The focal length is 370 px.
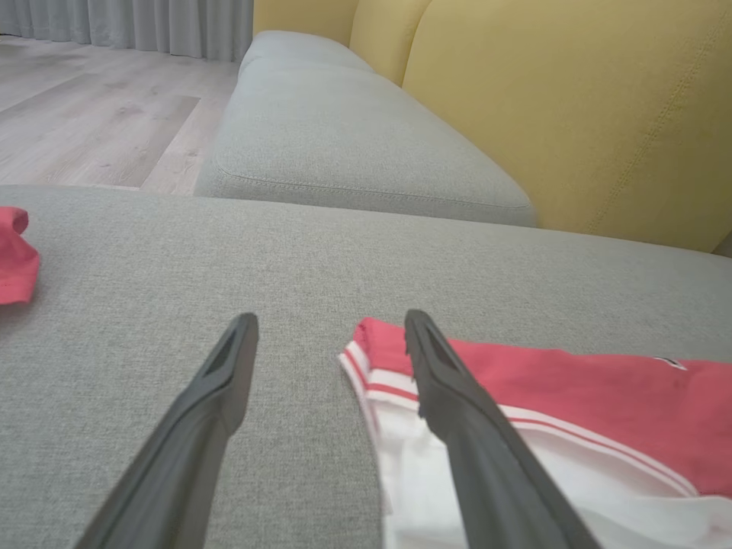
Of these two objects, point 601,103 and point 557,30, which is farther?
point 557,30

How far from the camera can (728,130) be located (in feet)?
1.80

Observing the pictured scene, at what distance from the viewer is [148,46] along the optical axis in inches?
118.03

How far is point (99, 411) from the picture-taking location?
157 mm

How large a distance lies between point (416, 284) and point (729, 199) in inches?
25.48

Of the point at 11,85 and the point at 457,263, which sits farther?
the point at 11,85

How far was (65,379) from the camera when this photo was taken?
0.17 m

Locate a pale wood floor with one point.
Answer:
[31,114]

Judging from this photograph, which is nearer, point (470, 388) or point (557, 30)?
point (470, 388)

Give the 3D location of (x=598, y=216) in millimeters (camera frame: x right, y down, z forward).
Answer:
(373, -92, 635)

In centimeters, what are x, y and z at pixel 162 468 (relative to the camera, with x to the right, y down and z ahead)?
(-3.4, 3.3, 5.7)

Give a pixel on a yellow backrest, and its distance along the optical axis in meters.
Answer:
[602, 100], 0.618 meters

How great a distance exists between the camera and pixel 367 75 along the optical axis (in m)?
1.30

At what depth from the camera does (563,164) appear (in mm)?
680

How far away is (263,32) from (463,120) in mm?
1864

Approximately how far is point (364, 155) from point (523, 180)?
350 mm

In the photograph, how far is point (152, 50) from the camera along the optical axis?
3.03 m

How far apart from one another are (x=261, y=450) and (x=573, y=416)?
162 mm

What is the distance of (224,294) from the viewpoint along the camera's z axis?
0.778 ft
